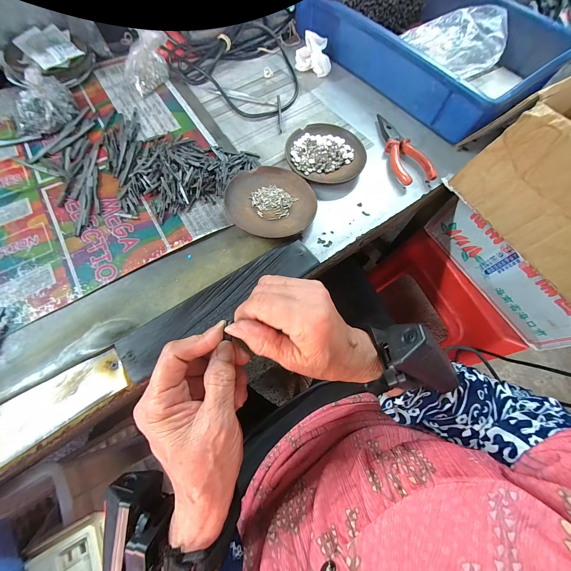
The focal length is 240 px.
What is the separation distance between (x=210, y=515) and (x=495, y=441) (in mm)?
246

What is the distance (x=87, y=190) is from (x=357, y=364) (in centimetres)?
38.8

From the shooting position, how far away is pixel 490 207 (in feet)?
1.024

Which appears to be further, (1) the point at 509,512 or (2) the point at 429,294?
(2) the point at 429,294

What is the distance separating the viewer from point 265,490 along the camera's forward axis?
0.876 feet

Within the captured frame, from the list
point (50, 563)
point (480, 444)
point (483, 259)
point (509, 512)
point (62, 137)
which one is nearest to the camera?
point (509, 512)

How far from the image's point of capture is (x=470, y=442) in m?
0.235

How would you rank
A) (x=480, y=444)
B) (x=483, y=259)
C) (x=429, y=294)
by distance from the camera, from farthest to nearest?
(x=429, y=294), (x=483, y=259), (x=480, y=444)

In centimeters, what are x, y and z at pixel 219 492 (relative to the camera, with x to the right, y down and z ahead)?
(-4.2, 13.2, 15.3)

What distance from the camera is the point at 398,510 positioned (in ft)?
0.542

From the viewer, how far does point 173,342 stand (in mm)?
167

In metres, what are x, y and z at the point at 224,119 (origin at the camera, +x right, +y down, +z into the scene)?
(-0.098, -0.266, 0.384)

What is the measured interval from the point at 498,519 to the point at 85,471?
45.9 centimetres

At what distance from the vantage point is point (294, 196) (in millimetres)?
321

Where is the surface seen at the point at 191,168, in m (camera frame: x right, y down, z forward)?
(-0.124, -0.155, 0.317)

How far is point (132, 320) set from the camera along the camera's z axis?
0.257 metres

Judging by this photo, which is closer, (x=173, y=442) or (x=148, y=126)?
(x=173, y=442)

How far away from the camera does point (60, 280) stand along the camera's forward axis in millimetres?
271

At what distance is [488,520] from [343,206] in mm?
313

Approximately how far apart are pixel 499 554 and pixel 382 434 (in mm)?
123

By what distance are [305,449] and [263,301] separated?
21.2 centimetres

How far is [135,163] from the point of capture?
327 millimetres
